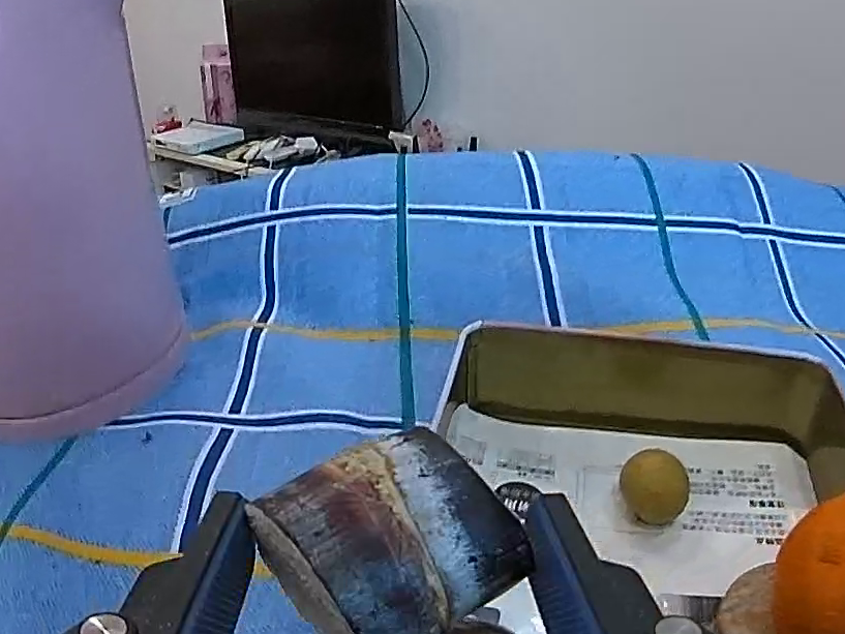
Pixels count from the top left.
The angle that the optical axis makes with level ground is 29°.
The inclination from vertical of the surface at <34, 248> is 3°.
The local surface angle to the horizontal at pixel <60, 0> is 88°.
